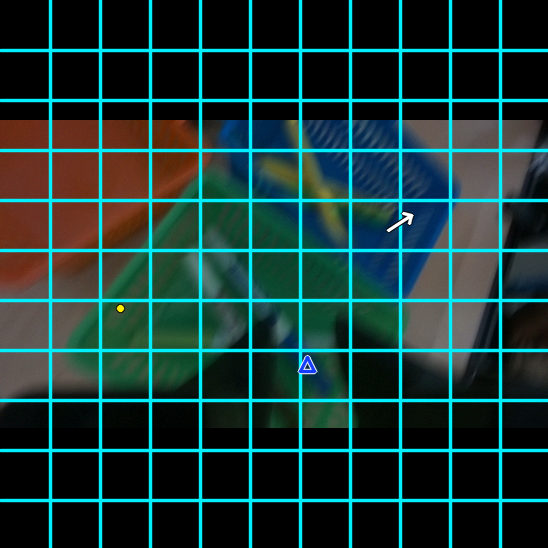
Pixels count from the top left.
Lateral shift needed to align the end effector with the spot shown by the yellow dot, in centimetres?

left by 8.8 cm

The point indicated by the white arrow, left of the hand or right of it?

right

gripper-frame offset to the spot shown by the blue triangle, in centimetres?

right by 0.9 cm, down by 5.9 cm, forward by 5.3 cm

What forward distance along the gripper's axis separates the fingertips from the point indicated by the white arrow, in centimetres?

around 14.3 cm

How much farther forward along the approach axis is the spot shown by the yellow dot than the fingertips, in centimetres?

around 2.8 cm

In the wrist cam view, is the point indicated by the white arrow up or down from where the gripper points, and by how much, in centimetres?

up by 2.5 cm

